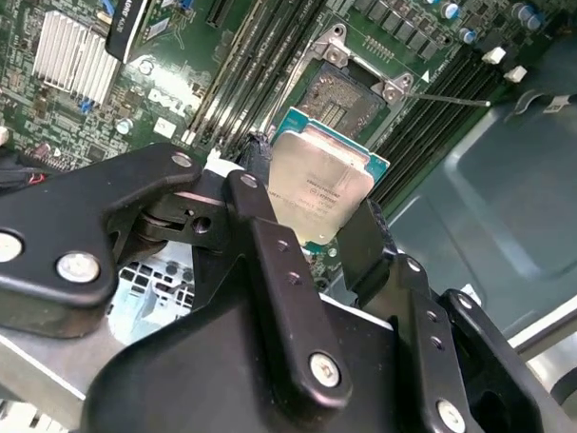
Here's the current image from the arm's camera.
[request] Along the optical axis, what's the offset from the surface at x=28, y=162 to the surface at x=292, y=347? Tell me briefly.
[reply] Close to -0.21 m.
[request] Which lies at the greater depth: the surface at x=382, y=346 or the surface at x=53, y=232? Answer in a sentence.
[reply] The surface at x=382, y=346 is farther.
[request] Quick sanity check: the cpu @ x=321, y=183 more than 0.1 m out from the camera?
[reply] Yes
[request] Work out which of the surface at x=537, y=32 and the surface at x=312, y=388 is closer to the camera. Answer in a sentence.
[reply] The nearer one is the surface at x=312, y=388.
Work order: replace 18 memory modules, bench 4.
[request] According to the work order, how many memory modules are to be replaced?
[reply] 18 memory modules
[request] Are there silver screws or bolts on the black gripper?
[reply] Yes, silver fasteners are visible on the black gripper.
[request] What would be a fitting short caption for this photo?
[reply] Robot gripper working over a circuit board
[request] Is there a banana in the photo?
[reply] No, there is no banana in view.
